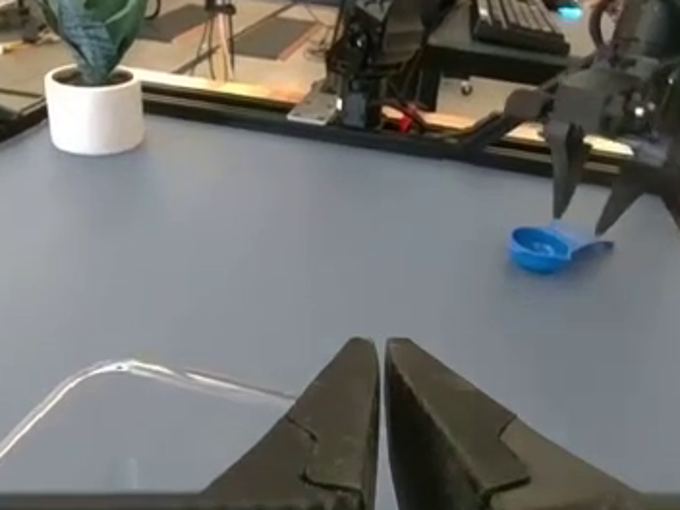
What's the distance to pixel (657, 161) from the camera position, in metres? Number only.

0.495

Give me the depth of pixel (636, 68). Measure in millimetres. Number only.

493

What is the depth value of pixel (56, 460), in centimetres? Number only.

33.3

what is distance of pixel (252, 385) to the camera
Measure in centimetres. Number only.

39.8

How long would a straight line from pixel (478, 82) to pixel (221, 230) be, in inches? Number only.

27.8

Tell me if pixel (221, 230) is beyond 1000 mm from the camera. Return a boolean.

false

